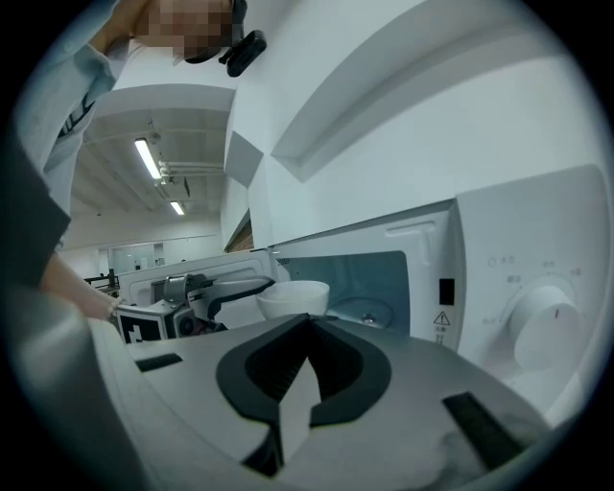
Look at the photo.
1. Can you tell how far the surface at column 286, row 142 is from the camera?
21.5 in
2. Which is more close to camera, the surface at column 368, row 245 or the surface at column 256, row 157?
The surface at column 368, row 245
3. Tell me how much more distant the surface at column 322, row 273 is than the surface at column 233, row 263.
5.5 in
